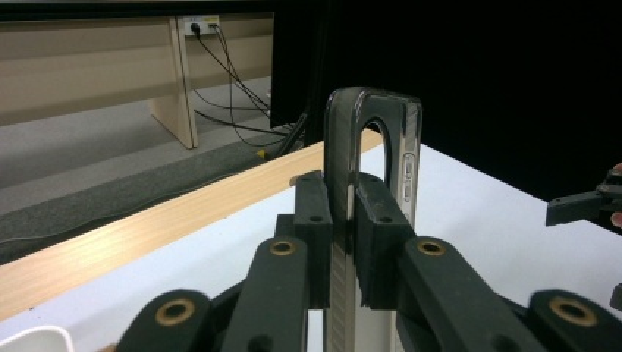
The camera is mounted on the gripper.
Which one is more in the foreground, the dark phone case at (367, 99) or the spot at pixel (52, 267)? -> the dark phone case at (367, 99)
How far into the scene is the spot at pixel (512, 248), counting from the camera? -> 0.399 meters
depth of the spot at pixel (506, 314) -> 0.051 meters
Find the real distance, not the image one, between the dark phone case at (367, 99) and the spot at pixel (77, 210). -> 1.583 meters
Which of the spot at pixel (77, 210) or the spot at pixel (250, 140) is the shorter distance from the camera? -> the spot at pixel (77, 210)
